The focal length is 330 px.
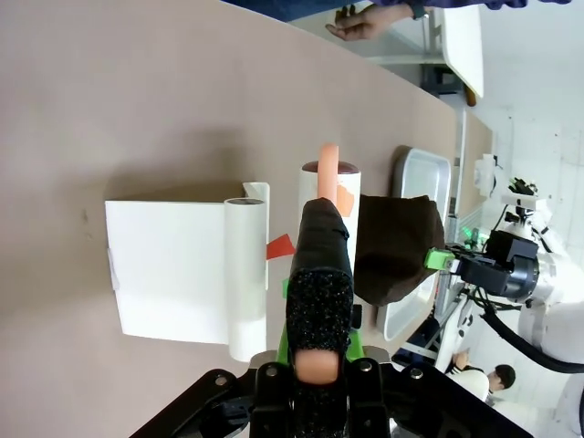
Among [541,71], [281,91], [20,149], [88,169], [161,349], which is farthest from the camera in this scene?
[541,71]

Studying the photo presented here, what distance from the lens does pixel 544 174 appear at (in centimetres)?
298.1

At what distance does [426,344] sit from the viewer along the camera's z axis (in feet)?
6.913

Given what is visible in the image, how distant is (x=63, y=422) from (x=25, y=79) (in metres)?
0.250

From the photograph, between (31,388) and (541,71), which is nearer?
(31,388)

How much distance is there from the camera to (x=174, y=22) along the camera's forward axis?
20.7cm

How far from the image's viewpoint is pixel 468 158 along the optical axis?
1.873 metres

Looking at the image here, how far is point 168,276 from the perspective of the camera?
211 millimetres

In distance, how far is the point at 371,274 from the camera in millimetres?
424

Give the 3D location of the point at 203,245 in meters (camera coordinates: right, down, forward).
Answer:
(-0.057, 0.014, 0.207)

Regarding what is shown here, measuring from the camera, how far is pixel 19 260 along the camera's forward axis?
157mm

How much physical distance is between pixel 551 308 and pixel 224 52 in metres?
0.539

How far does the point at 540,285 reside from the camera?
378 millimetres

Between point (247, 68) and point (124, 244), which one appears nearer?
point (124, 244)

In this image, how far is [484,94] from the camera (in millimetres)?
3354

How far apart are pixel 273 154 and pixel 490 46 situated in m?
4.008

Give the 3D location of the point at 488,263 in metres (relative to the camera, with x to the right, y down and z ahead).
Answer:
(0.253, 0.051, 0.374)

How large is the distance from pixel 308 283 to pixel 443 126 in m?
0.803

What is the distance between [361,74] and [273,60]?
175 millimetres

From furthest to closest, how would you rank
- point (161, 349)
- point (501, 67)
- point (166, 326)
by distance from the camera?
point (501, 67)
point (161, 349)
point (166, 326)

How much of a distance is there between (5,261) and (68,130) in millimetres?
93

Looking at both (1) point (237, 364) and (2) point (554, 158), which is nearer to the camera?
(1) point (237, 364)

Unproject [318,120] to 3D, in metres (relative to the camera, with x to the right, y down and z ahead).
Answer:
(0.030, -0.117, 0.363)
